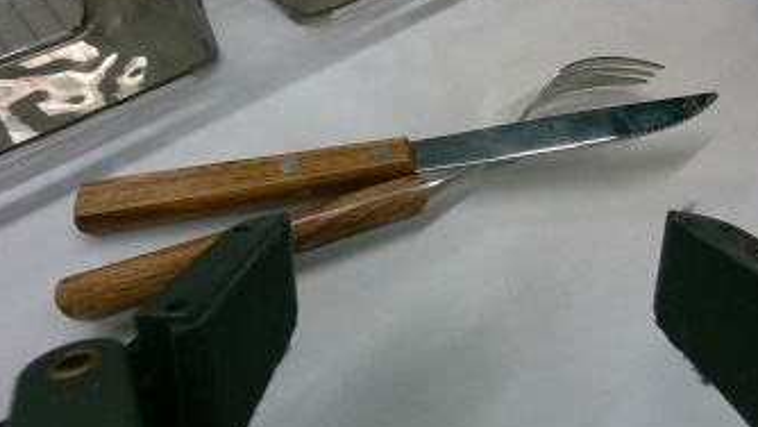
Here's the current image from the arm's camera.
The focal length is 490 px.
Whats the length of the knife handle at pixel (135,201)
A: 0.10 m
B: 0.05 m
A: 0.10 m
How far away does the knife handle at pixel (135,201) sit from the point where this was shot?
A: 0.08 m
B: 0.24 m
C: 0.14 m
C: 0.14 m
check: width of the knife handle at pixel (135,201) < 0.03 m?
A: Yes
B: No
A: Yes
